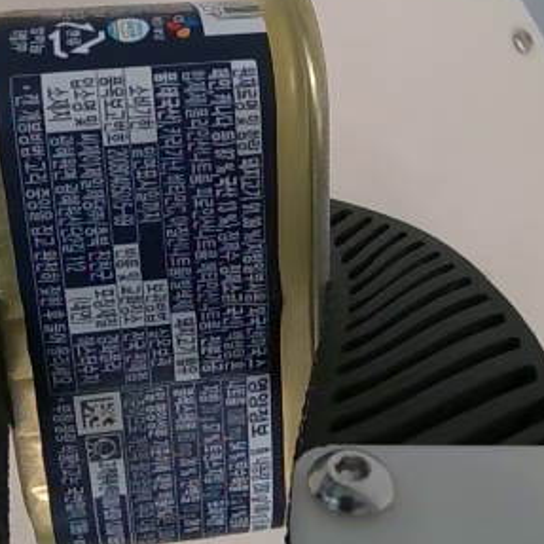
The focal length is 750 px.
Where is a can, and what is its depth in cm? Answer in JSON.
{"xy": [150, 139], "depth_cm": 9.5}
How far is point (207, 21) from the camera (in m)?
0.095
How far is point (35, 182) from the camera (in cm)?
9.4
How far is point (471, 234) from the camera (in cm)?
39.9
